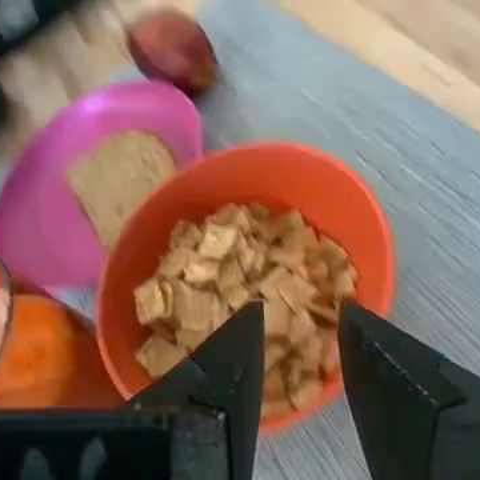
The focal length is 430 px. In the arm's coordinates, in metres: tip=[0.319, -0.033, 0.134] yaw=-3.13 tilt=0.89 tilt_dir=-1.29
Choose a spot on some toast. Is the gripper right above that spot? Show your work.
Toast: pixel (120, 174)
Spot straight below the gripper: (368, 401)
Gap right in the image ≈ -0.164 m
Gap up in the image ≈ 0.170 m
Image right, in the arm's axes = (cos(yaw), sin(yaw)) = (cos(-3.13), sin(-3.13)) = (-1.000, -0.012)
Image up, in the arm's axes = (-sin(yaw), cos(yaw)) = (0.012, -1.000)
Move = gap right * image right + gap up * image up = -0.164 * (-1.000, -0.012) + 0.170 * (0.012, -1.000) = (0.166, -0.168) m
Target = tip + move = (0.319, -0.033) + (0.166, -0.168) = (0.485, -0.201) m
Length of the move = sqrt(0.166^2 + (-0.168)^2) = 0.236 m
Lined up (within 0.02 m)? 0.236 >= 0.02, so no
